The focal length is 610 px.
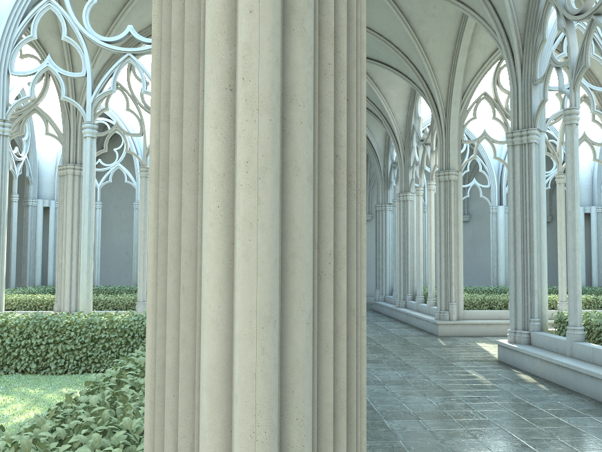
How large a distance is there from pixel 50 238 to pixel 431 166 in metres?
14.2

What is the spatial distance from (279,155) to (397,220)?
1845 centimetres

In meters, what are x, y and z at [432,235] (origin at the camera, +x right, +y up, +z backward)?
(3.65, -0.26, -16.91)

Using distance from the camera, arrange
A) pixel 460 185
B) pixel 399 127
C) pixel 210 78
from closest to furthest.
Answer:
pixel 210 78
pixel 460 185
pixel 399 127

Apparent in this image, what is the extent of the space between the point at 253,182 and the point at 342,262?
16.3 inches

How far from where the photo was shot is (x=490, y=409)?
7.15m

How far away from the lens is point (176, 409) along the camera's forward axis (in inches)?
73.2

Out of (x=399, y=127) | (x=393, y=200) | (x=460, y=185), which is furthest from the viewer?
(x=393, y=200)

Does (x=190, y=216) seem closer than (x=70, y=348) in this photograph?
Yes

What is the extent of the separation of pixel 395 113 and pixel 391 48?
4088 millimetres

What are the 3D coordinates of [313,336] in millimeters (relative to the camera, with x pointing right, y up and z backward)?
(36, -333, -1837)

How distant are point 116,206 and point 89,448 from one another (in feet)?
85.2

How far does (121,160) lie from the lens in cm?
2336

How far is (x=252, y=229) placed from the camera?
1689mm

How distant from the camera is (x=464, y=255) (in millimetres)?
28144

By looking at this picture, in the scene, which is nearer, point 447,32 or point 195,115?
point 195,115

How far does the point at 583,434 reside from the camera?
607 cm

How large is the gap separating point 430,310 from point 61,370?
408 inches

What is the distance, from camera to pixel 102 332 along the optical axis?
918 cm

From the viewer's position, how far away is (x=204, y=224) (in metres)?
1.81

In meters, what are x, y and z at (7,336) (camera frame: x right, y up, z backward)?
(-4.35, -1.64, -9.19)

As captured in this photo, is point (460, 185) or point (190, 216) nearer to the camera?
point (190, 216)

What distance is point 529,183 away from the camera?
1052 cm
